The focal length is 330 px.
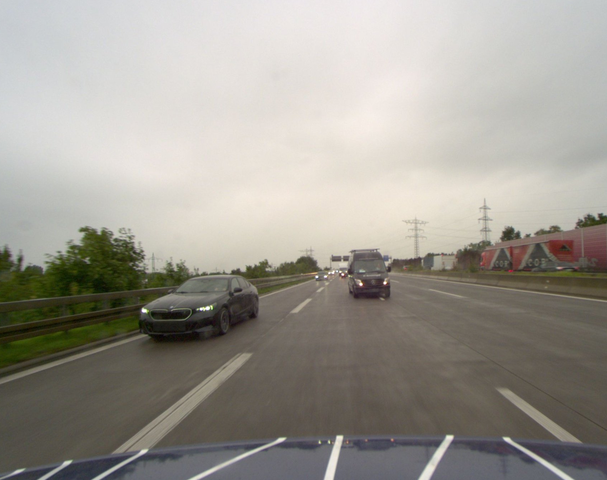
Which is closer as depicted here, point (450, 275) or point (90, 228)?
point (90, 228)

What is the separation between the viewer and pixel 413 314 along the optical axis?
10768 mm

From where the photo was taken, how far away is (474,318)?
366 inches

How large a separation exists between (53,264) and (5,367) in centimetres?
1035

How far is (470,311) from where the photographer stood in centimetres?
1070

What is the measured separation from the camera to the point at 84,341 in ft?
27.3

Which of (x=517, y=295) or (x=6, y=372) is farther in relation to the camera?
(x=517, y=295)

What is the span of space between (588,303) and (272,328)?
11.9 metres

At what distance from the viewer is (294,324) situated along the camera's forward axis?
9965 millimetres

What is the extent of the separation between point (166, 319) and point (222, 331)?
4.26ft

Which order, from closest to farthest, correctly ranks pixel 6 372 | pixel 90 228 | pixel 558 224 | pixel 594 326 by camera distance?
pixel 6 372, pixel 594 326, pixel 90 228, pixel 558 224

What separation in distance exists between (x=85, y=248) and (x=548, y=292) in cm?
2212

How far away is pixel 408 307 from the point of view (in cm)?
1251

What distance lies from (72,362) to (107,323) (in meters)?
2.02

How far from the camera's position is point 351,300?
1651cm

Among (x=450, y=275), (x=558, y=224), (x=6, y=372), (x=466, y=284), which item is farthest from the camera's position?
(x=558, y=224)

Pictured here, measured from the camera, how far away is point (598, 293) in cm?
1205

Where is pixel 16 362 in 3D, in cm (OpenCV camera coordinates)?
(-521, 229, 646)

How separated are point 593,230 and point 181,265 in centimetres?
4646

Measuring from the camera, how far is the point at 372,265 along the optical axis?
20764mm

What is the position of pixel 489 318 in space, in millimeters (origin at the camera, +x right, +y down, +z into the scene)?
(5763, 2390, 9201)

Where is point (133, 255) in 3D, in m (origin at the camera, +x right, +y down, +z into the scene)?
(-8.48, 0.91, 17.75)

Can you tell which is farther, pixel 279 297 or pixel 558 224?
pixel 558 224
